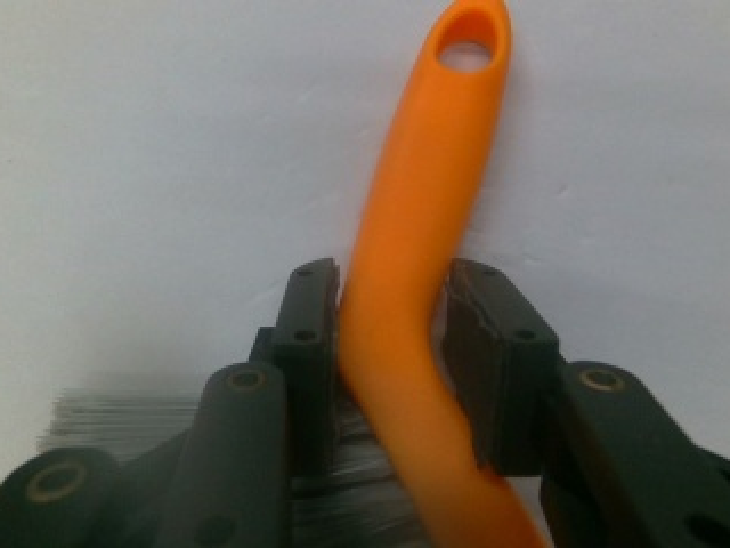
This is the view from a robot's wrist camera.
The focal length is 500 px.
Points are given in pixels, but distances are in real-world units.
1. Kindly provide the distance between the point at (318, 115) and the point at (299, 485).
Roughly 4 inches
2. please estimate depth for the point at (76, 291)
Roughly 5 inches
3. Pick the farther one: the point at (318, 115) or the point at (299, 485).
The point at (318, 115)
4. Need depth of the point at (564, 37) from the camera.
Roughly 6 inches
